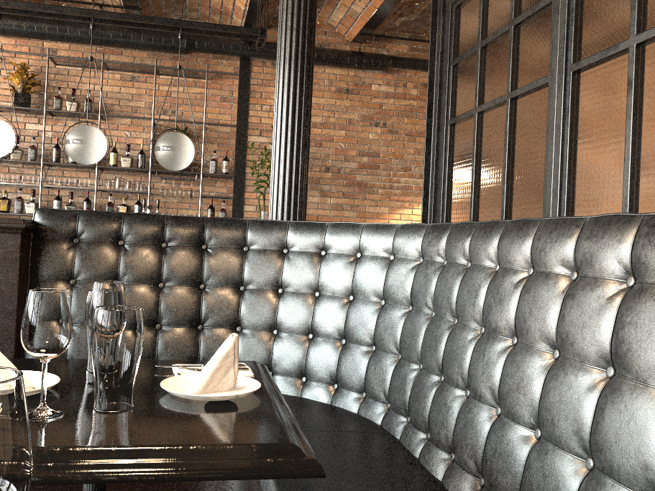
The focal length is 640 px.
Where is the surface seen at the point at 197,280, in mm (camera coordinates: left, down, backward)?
(559, 148, -2739)

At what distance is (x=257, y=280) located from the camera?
273 centimetres

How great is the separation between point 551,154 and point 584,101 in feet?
0.72

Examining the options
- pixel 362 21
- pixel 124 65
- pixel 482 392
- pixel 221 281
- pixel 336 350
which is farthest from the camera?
pixel 124 65

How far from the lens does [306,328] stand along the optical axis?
103 inches

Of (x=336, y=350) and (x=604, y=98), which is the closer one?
(x=604, y=98)

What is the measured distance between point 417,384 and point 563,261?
30.1 inches

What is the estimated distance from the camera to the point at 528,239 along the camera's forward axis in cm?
159

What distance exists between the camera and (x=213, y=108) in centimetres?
754

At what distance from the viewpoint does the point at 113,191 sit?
732cm

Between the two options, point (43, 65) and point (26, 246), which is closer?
point (26, 246)

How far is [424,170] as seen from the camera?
3501mm

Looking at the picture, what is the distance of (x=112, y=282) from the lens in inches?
61.3

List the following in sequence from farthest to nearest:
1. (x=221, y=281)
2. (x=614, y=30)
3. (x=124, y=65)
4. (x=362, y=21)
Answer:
(x=124, y=65), (x=362, y=21), (x=221, y=281), (x=614, y=30)

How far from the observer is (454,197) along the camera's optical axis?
10.5 feet

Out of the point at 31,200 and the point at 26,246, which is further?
the point at 31,200

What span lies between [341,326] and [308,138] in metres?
1.22

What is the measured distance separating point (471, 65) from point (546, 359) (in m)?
2.01

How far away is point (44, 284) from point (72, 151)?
116 inches

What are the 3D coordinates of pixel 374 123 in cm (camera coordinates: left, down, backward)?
(-55, -145, -753)

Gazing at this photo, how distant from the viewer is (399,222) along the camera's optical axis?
7607mm

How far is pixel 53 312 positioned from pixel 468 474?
105cm

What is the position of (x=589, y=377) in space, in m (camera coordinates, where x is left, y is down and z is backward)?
(-0.51, 0.25, -1.24)
